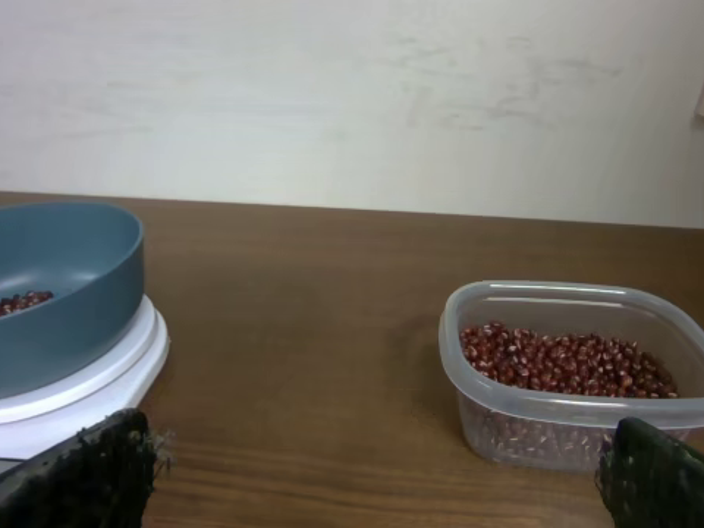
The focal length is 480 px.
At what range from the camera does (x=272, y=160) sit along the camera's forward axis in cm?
61.5

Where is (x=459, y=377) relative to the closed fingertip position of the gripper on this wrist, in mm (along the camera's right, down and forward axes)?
(52, 27, 160)

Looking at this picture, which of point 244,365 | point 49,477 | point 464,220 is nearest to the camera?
point 49,477

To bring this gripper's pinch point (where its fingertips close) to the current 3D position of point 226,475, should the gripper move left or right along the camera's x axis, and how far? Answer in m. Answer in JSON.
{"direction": "left", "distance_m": 0.080}

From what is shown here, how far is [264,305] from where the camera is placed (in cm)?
44.0

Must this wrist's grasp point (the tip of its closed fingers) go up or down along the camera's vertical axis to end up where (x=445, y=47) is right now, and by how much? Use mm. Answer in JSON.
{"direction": "up", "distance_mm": 276}

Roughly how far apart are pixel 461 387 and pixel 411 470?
2.78 inches

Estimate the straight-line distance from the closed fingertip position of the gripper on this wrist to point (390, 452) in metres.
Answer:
0.219

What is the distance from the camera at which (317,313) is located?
0.430m

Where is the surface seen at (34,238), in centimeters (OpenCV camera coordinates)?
(-24.2, -2.0, 37.9)

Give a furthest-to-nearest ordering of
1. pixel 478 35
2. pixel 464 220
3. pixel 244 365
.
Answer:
pixel 464 220
pixel 478 35
pixel 244 365

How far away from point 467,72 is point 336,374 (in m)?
0.376

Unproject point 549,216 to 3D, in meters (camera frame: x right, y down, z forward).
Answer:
(0.257, -0.062, 0.603)

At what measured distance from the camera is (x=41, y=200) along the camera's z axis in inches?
25.82

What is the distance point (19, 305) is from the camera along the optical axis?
0.359m

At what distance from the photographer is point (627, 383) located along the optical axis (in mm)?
289

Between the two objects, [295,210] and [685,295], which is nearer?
[685,295]

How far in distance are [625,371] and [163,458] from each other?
29.6 cm

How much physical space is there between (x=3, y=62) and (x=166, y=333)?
46.6cm

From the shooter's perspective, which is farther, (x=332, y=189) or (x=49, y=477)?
(x=332, y=189)

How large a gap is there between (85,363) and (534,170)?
0.508m

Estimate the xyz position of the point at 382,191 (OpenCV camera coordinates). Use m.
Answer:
(0.040, -0.094, 0.616)

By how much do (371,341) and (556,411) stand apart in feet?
0.602

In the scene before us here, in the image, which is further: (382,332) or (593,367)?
(382,332)

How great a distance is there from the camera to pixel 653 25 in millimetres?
483

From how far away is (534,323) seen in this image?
329mm

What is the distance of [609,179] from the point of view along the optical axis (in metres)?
0.569
